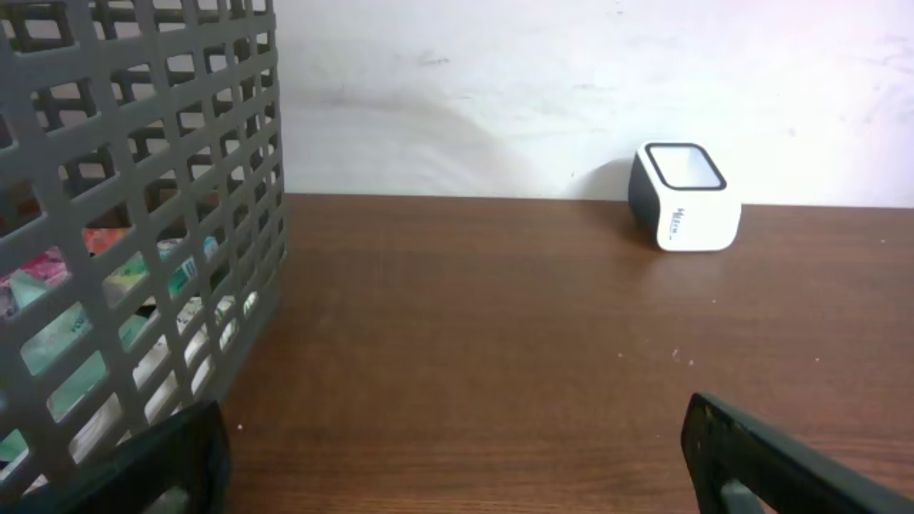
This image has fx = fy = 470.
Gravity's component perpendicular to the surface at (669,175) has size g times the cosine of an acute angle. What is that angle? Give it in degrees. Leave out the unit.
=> 20
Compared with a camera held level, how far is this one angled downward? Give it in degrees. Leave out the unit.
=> 31
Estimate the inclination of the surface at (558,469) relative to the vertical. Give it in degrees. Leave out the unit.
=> 90
